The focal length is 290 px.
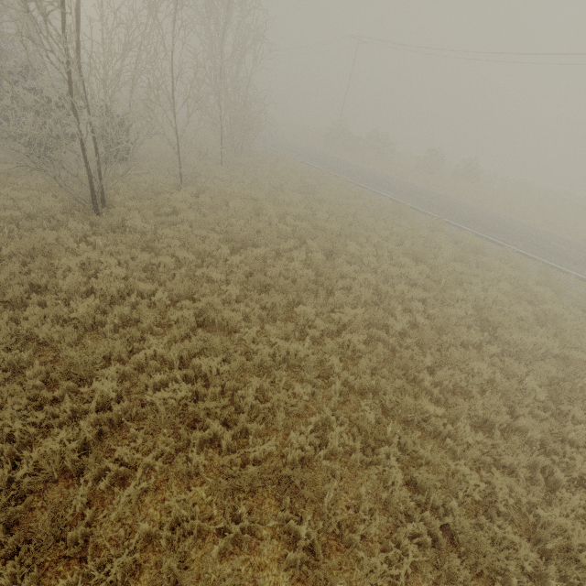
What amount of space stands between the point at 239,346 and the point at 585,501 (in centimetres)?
667

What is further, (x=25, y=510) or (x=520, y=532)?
(x=520, y=532)

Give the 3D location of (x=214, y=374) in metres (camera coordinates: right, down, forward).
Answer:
(-1.50, 1.57, 5.61)

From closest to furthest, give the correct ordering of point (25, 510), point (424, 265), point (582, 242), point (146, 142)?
point (25, 510) < point (424, 265) < point (582, 242) < point (146, 142)

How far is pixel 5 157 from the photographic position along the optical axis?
13.8 metres

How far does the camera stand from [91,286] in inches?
287

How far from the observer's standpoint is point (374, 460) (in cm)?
486

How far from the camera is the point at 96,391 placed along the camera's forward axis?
4852 mm

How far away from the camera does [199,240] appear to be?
9.86 metres

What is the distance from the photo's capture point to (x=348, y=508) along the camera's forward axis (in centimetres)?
435

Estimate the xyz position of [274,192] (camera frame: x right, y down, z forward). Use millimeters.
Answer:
(-1017, -5432, 15875)

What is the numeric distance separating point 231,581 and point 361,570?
154 centimetres

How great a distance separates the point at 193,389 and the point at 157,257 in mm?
4986

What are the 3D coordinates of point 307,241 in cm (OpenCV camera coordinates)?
(55, -200, 1132)

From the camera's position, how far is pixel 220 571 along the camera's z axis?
3.56 m

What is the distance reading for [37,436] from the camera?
448 cm

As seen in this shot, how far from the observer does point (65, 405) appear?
15.8 ft

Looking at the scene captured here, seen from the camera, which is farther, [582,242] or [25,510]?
[582,242]

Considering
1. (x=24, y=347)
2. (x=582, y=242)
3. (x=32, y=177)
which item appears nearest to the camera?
(x=24, y=347)

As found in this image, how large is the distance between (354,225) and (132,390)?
12222 mm
